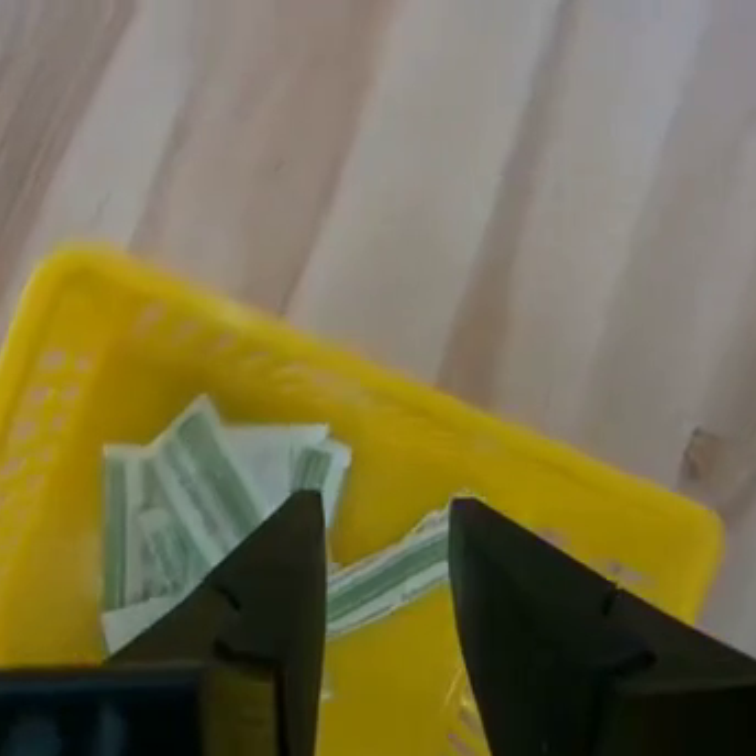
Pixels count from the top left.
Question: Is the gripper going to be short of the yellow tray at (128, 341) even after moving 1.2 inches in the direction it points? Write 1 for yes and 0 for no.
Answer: 1

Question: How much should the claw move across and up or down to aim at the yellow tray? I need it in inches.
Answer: 2.3 inches left, 0.5 inches up

